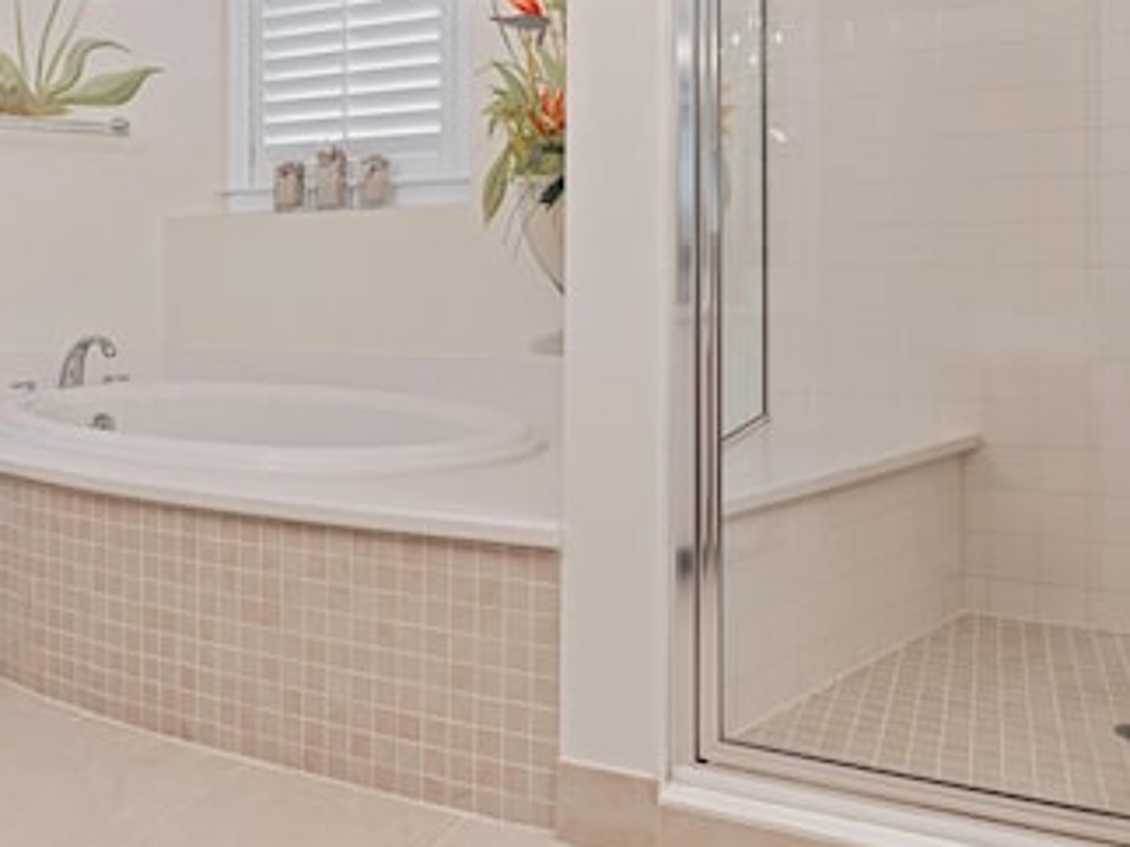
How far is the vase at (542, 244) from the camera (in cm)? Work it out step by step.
Edges: (558, 179), (560, 295)
True span ≈ 28.3 cm
Span in pixels = √((560 − 558)² + (295 − 179)²) = 116 px
Focal length ≈ 1150 px
Depth = focal length × true span / span in pixels = 1150 × 28.3 / 116 = 280.6 cm
